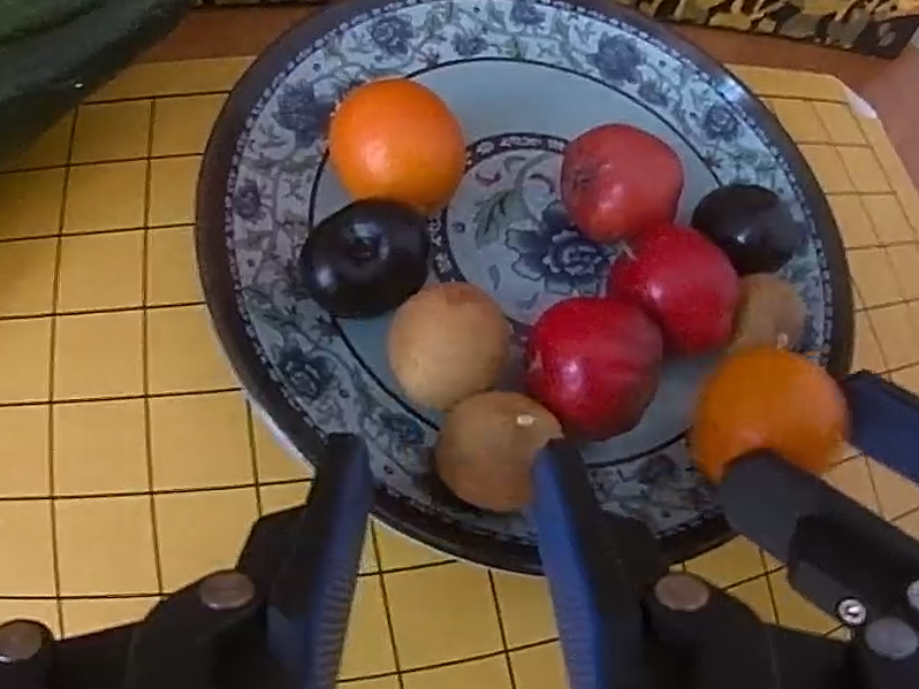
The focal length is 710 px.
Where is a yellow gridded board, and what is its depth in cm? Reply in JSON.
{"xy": [39, 320], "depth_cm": 15.1}
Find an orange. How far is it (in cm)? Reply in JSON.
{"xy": [771, 412], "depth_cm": 12.7}
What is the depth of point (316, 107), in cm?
18.4
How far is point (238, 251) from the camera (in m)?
0.155
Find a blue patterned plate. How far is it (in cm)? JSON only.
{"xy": [270, 182], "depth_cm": 16.9}
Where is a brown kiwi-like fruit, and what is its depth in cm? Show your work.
Pixel: (496, 449)
Edges: (465, 503), (519, 393)
Apparent size = sqrt((519 - 465)**2 + (503 - 393)**2) = 123 px
True size ~ 2.4 cm
Depth = focal length * true size / apparent size = 710 * 2.4 / 123 = 13.9 cm
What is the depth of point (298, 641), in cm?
7.2
